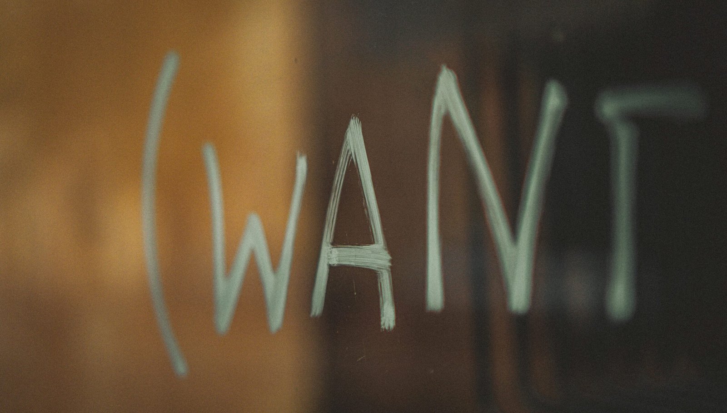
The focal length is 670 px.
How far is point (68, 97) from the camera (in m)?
0.329
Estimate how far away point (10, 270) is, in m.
0.337
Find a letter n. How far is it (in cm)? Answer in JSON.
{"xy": [488, 192], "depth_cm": 27.1}
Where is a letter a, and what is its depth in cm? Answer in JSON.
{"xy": [356, 252], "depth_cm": 29.2}
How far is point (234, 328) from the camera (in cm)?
30.7
